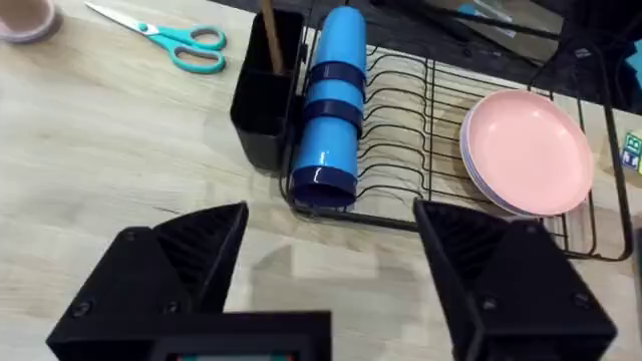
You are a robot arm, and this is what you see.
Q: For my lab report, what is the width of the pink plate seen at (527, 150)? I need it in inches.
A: 6.9 in
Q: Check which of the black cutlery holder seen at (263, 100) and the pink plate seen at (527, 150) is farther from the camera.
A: the pink plate
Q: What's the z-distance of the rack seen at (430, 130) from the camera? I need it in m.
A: 0.523 m
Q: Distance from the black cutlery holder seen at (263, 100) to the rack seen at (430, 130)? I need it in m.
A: 0.245 m
